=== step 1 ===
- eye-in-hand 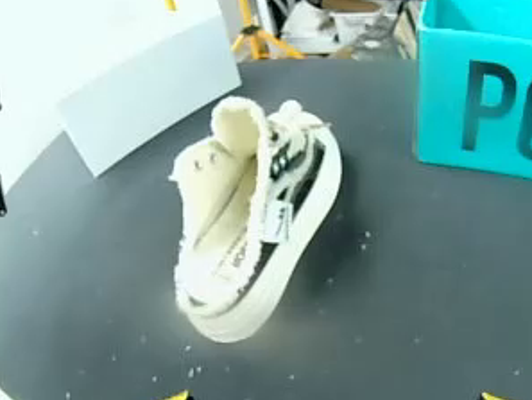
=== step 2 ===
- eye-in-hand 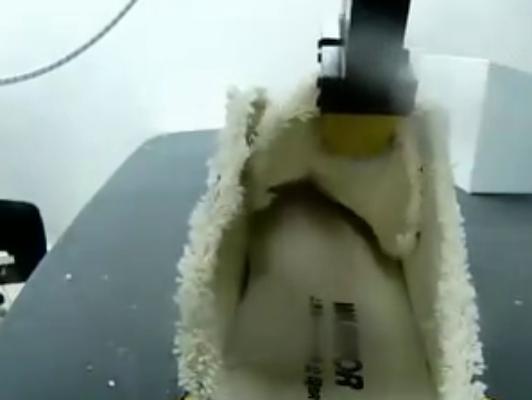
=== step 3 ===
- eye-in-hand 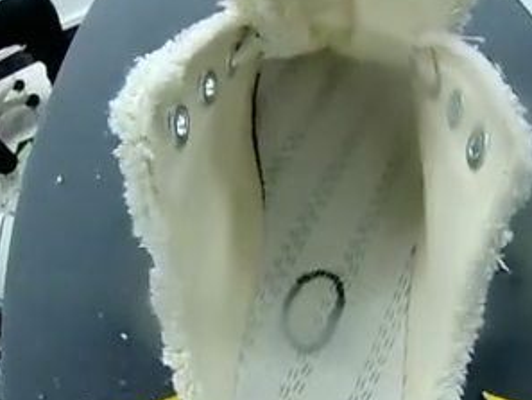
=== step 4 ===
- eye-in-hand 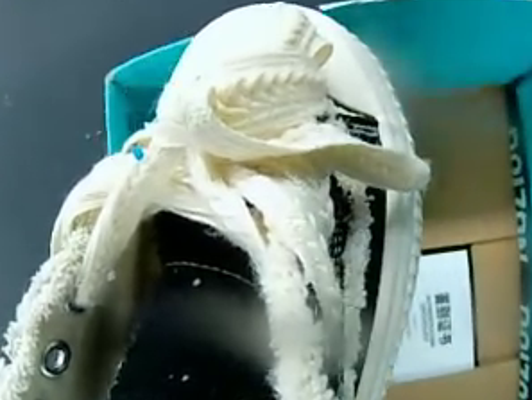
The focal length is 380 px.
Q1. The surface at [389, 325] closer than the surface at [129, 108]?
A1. yep

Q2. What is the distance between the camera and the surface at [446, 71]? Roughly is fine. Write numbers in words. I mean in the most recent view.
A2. twenty-five centimetres

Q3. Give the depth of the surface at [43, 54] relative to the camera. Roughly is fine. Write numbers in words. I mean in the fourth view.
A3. forty centimetres

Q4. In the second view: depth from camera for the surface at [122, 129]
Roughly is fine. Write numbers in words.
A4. one hundred forty-two centimetres

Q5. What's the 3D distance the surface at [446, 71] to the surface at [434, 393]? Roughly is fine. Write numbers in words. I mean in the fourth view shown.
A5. twenty-eight centimetres

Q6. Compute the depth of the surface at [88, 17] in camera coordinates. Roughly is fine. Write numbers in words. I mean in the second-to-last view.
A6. twenty-eight centimetres

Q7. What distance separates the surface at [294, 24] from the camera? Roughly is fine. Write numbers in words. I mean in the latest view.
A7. eleven centimetres

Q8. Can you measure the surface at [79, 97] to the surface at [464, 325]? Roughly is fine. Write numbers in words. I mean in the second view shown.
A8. one hundred fifty-eight centimetres

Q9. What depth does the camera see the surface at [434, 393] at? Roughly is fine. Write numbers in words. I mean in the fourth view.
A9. twenty-eight centimetres

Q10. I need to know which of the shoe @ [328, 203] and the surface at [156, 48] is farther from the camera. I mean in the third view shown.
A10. the surface at [156, 48]

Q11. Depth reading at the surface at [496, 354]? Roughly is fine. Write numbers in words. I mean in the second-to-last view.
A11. thirteen centimetres

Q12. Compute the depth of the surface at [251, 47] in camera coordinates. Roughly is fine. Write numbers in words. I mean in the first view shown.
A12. two hundred twenty centimetres

